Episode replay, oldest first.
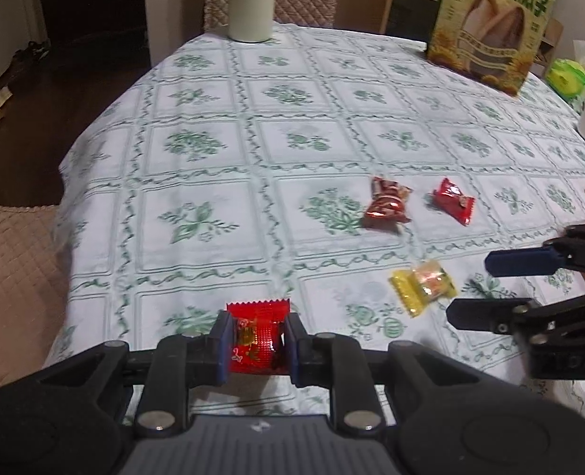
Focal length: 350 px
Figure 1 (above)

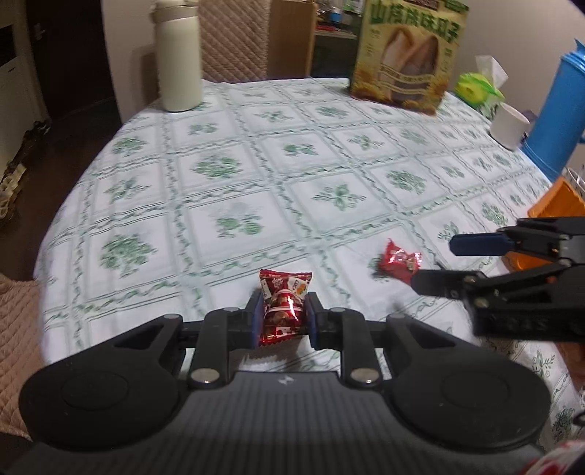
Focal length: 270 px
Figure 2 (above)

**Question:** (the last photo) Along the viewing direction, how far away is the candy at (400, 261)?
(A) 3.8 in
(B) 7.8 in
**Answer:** (B)

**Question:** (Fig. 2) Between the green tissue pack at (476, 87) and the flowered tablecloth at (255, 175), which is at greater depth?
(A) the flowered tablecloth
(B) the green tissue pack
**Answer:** (B)

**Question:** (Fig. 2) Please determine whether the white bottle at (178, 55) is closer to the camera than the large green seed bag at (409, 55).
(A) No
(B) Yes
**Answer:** (B)

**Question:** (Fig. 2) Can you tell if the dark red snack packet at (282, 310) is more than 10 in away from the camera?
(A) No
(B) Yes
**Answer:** (A)

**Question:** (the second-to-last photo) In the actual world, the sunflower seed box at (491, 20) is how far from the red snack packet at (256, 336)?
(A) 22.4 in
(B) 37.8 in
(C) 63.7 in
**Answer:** (A)

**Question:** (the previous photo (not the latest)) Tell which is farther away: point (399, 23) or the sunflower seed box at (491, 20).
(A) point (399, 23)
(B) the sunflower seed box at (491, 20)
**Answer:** (A)

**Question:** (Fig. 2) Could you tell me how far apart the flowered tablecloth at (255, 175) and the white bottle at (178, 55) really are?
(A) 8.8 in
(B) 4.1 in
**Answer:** (A)

